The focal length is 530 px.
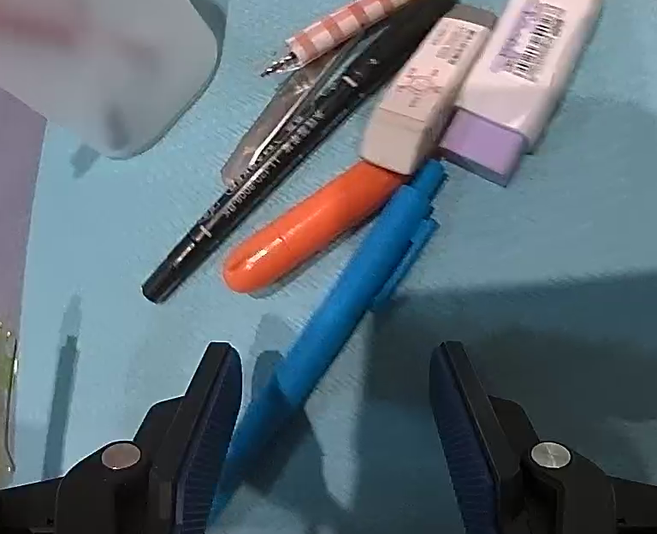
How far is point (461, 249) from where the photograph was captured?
0.135 meters

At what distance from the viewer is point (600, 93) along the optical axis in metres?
0.132

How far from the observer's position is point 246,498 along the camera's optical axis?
13.5 cm

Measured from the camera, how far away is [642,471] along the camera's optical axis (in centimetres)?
10.4

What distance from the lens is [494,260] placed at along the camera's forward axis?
0.131 meters

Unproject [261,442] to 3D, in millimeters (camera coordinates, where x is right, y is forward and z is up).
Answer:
(-18, 133, -47)

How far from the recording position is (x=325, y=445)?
133 mm

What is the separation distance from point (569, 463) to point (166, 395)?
0.380 ft

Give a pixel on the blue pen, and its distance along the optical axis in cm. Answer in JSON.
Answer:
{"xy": [343, 311], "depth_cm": 13.1}

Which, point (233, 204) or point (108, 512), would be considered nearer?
point (108, 512)

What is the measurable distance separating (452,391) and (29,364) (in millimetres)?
156

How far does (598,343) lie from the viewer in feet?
0.382

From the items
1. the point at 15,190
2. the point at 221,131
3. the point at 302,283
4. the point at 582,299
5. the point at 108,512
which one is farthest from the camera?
the point at 15,190

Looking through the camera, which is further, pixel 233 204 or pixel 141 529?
pixel 233 204

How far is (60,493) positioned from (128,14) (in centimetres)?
13.5

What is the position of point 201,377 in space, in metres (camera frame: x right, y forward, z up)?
(-0.026, 0.105, -0.023)

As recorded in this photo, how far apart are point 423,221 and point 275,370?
5.5 centimetres

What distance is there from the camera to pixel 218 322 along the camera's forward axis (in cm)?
15.3
